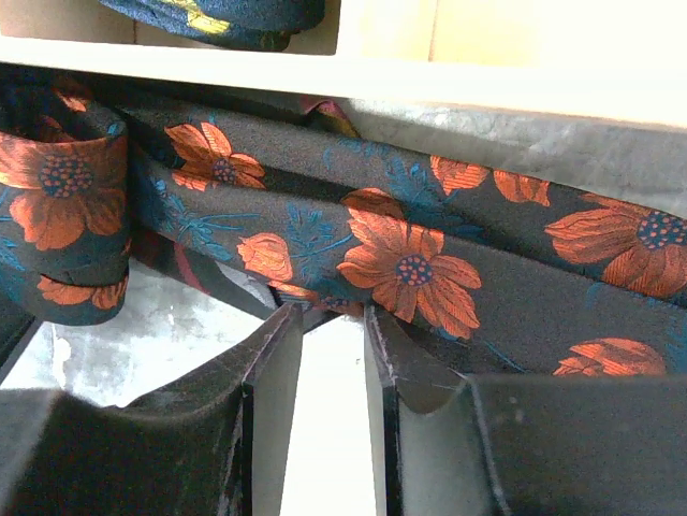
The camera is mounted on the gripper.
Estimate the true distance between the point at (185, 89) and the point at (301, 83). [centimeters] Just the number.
8.0

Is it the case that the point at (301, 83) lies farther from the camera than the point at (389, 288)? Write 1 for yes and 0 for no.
0

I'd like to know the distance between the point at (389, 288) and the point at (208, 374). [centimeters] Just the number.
5.8

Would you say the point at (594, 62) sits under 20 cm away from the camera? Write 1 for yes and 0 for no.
1

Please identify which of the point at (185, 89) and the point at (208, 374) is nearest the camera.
point at (208, 374)

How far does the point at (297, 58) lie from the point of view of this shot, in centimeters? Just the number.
9.1

